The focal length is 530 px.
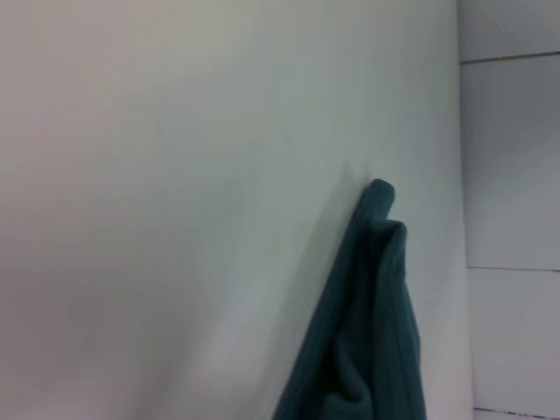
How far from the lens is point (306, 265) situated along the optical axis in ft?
0.796

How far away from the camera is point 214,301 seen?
0.546ft

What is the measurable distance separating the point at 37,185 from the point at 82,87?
0.025 meters

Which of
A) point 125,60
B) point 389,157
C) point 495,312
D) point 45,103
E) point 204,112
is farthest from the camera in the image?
point 495,312

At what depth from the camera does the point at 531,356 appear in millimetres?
1083

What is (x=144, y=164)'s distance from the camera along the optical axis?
13.5 cm

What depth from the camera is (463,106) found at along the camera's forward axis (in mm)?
897

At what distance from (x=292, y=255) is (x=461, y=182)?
2.504 feet

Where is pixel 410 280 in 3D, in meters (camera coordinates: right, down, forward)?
(0.125, 0.061, 0.487)

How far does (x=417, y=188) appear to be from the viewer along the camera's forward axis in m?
0.527

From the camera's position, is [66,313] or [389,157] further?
[389,157]

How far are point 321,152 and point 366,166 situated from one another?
0.289 ft

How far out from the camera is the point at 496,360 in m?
1.116

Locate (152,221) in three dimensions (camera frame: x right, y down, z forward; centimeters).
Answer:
(-3.1, 0.2, 13.7)

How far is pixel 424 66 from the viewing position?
0.567 meters

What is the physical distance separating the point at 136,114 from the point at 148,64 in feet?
0.048

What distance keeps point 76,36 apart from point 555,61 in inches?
34.32

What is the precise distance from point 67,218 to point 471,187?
3.042 ft

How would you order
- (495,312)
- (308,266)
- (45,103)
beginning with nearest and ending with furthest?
(45,103)
(308,266)
(495,312)

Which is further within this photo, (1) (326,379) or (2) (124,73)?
(1) (326,379)

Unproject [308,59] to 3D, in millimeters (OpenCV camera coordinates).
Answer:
(16, -71, 248)

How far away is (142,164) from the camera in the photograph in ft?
0.438

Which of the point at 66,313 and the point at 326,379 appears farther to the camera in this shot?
the point at 326,379
